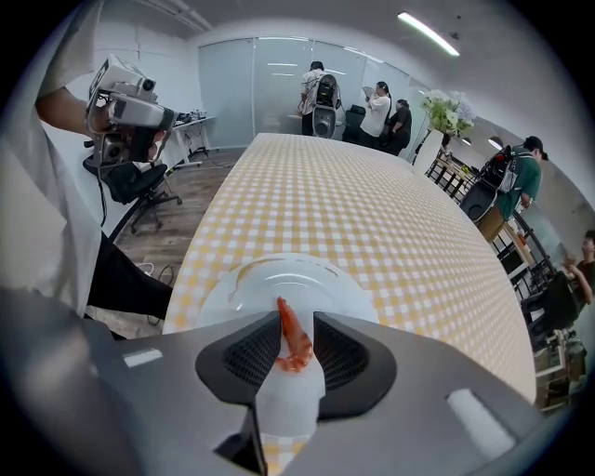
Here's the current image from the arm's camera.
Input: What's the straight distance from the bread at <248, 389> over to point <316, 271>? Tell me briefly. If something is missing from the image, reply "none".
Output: none
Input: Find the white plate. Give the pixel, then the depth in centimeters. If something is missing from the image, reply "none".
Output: <279, 278>, 13.1 cm
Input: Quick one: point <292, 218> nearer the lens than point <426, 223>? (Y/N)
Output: Y
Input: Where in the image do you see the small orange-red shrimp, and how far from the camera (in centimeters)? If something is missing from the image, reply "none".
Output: <294, 339>, 9.7 cm
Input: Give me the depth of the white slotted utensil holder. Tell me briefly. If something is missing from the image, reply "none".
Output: none
